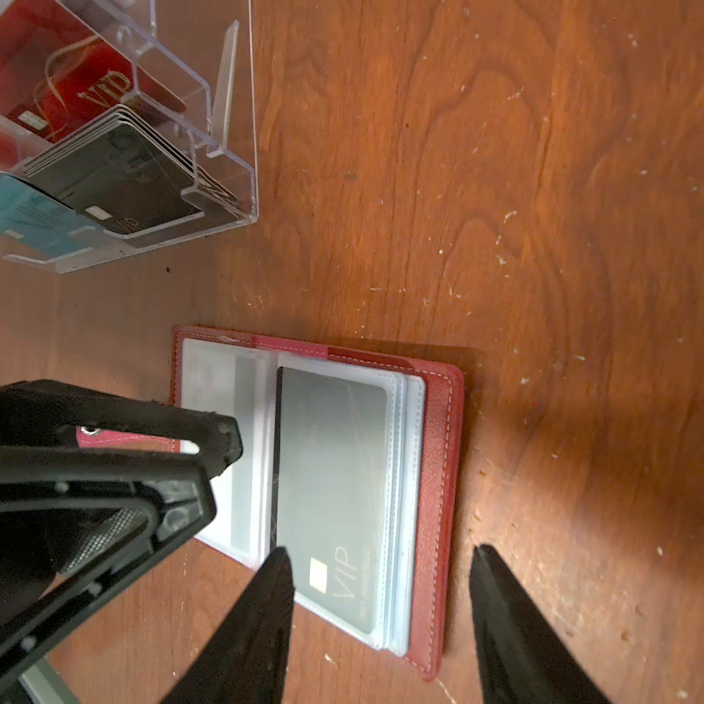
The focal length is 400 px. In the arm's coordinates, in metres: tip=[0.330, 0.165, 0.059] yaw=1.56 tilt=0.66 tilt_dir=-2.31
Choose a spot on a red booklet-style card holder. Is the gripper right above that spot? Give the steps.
Red booklet-style card holder: pixel (442, 487)
Going straight down, the gripper lands at: (441, 499)
Offset right in the picture ≈ 0.000 m
Offset up in the picture ≈ 0.004 m
Picture right, in the arm's axes = (cos(yaw), sin(yaw)) = (cos(1.56), sin(1.56)) = (0.011, 1.000)
Picture up, in the arm's axes = (-sin(yaw), cos(yaw)) = (-1.000, 0.011)
Move = offset right * picture right + offset up * picture up = 0.000 * (0.011, 1.000) + 0.004 * (-1.000, 0.011) = (-0.004, 0.000) m
Goal = tip + move = (0.330, 0.165) + (-0.004, 0.000) = (0.326, 0.165) m
Distance to move = sqrt((-0.004)^2 + 0.000^2) = 0.004 m
Lined up (within 0.02 m)? 0.004 < 0.02, so yes
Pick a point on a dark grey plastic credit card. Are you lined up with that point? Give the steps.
Dark grey plastic credit card: pixel (331, 487)
Going straight down, the gripper lands at: (441, 499)
Offset right in the picture ≈ -0.044 m
Offset up in the picture ≈ -0.004 m
Picture right, in the arm's axes = (cos(yaw), sin(yaw)) = (cos(1.56), sin(1.56)) = (0.011, 1.000)
Picture up, in the arm's axes = (-sin(yaw), cos(yaw)) = (-1.000, 0.011)
Move = offset right * picture right + offset up * picture up = -0.044 * (0.011, 1.000) + (-0.004) * (-1.000, 0.011) = (0.004, -0.044) m
Goal = tip + move = (0.330, 0.165) + (0.004, -0.044) = (0.334, 0.121) m
Distance to move = sqrt(0.004^2 + (-0.044)^2) = 0.044 m
Lined up (within 0.02 m)? 0.044 >= 0.02, so no
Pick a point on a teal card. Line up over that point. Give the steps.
Teal card: pixel (24, 213)
Going straight down, the gripper lands at: (441, 499)
Offset right in the picture ≈ -0.234 m
Offset up in the picture ≈ 0.113 m
Picture right, in the arm's axes = (cos(yaw), sin(yaw)) = (cos(1.56), sin(1.56)) = (0.011, 1.000)
Picture up, in the arm's axes = (-sin(yaw), cos(yaw)) = (-1.000, 0.011)
Move = offset right * picture right + offset up * picture up = -0.234 * (0.011, 1.000) + 0.113 * (-1.000, 0.011) = (-0.116, -0.233) m
Goal = tip + move = (0.330, 0.165) + (-0.116, -0.233) = (0.214, -0.068) m
Distance to move = sqrt((-0.116)^2 + (-0.233)^2) = 0.260 m
Lined up already (within 0.02 m)? 0.260 >= 0.02, so no
